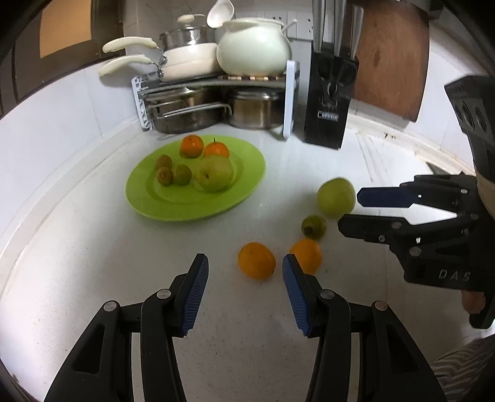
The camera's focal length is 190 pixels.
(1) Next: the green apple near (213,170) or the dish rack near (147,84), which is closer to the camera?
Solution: the green apple
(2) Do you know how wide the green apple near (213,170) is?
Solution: 1.9 inches
